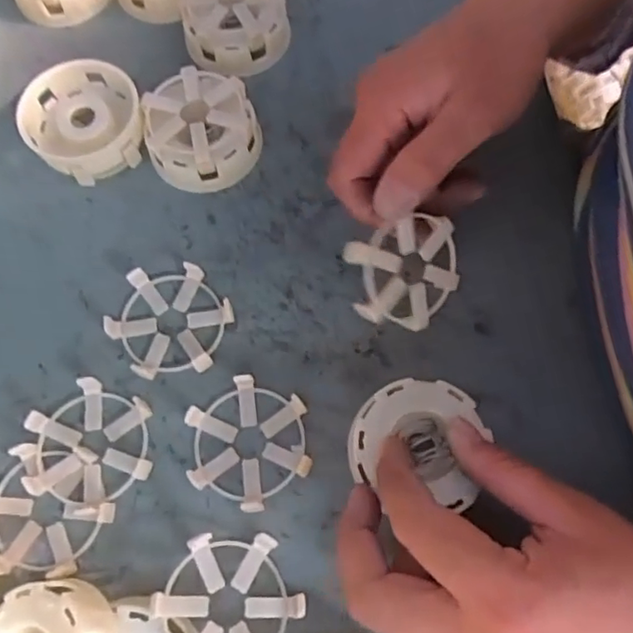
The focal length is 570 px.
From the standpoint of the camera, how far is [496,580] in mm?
195

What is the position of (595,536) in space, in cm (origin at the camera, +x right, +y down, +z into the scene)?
(10.2, 8.0, 21.1)

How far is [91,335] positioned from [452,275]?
197mm

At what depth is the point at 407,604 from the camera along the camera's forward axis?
0.213 m

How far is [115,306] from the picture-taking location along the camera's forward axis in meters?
0.313

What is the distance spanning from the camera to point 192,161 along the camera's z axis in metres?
0.317

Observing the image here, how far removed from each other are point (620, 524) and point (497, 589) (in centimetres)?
6.1

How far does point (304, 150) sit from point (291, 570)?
0.230 meters

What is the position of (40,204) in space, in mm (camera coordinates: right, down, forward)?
(-164, -67, 336)

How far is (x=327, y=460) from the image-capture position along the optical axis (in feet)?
0.937

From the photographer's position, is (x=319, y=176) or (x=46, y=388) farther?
(x=319, y=176)

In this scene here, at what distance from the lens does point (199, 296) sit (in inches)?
12.34

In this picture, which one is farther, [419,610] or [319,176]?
[319,176]

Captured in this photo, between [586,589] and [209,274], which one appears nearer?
[586,589]

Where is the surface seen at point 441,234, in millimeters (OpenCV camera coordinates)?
(63, -42, 290)

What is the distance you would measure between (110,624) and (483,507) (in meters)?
0.170

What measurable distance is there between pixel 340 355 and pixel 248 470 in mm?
75

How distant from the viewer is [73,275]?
320mm

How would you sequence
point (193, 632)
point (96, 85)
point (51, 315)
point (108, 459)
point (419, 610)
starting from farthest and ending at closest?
point (96, 85), point (51, 315), point (108, 459), point (193, 632), point (419, 610)

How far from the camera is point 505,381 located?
301 millimetres

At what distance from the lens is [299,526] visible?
27.5cm

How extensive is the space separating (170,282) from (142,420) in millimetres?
77

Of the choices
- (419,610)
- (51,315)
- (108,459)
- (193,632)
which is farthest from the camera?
(51,315)
